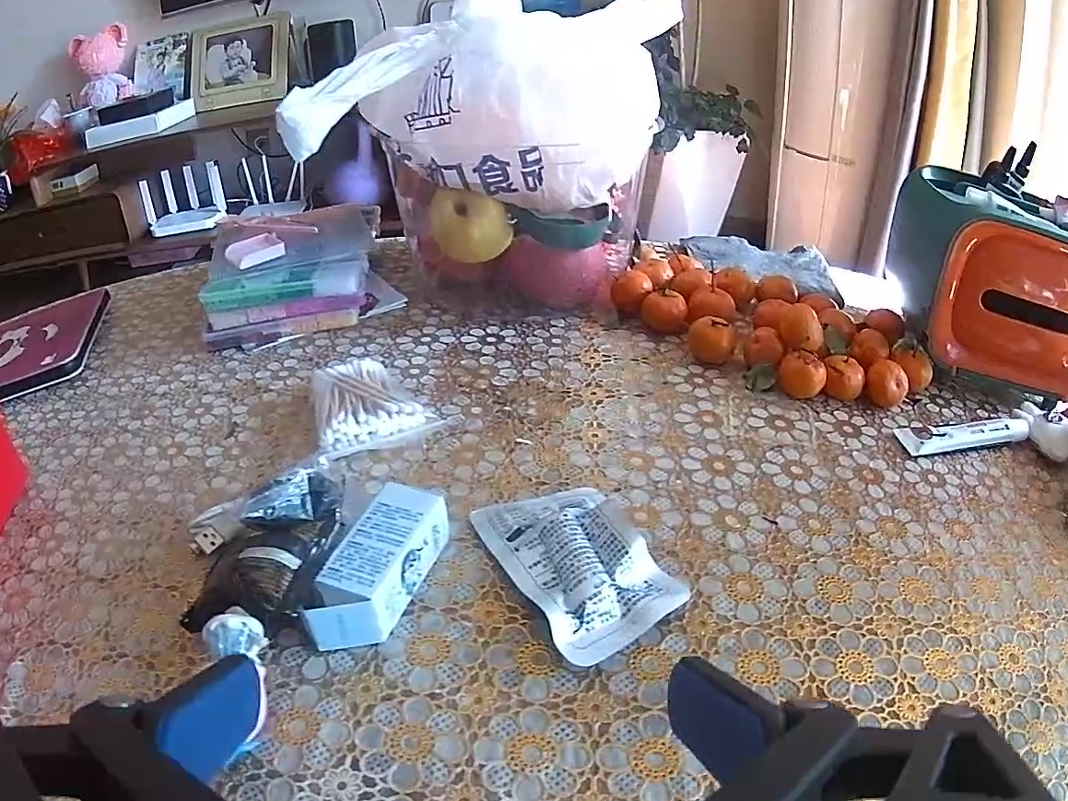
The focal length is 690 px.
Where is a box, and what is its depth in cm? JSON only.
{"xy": [367, 583], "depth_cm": 29.0}
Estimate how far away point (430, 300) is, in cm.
55.9
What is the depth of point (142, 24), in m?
1.56
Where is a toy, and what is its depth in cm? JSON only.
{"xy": [100, 54], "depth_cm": 157.0}
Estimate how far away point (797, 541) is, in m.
0.33
